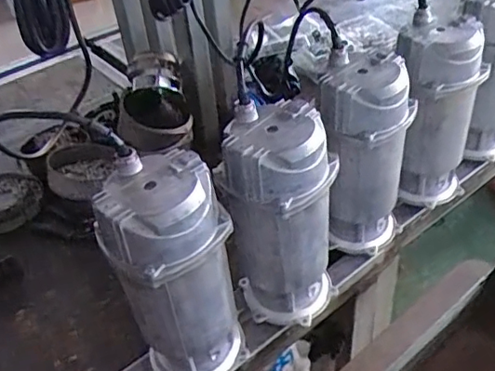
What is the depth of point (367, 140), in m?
0.725
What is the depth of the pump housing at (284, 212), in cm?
70.7
